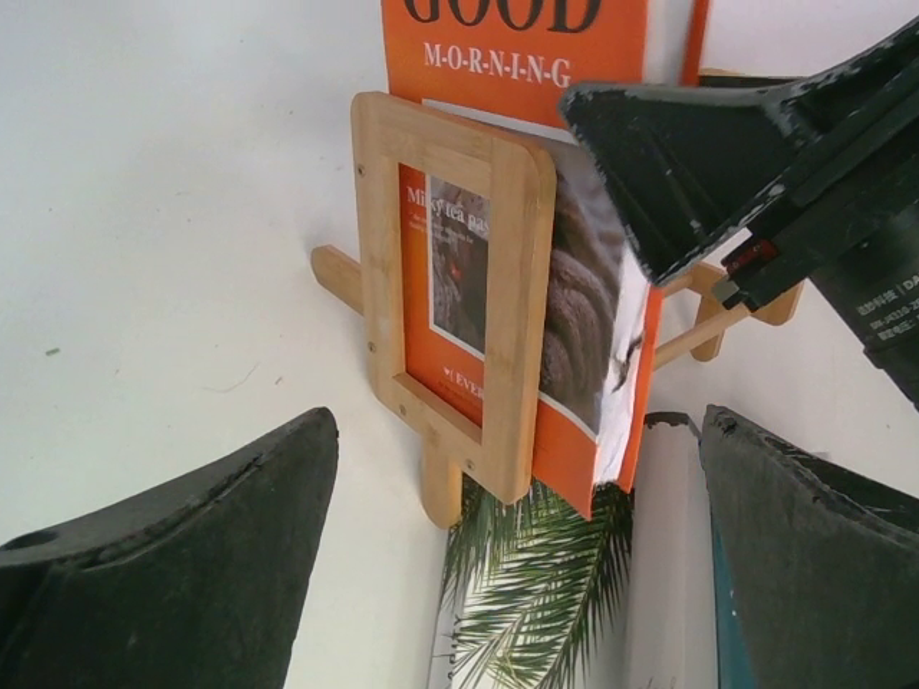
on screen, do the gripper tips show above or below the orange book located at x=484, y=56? Below
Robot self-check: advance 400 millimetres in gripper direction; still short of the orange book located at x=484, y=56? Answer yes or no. No
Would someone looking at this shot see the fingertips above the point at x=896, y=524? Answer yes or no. Yes
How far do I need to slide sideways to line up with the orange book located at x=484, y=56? Left 0.6 inches
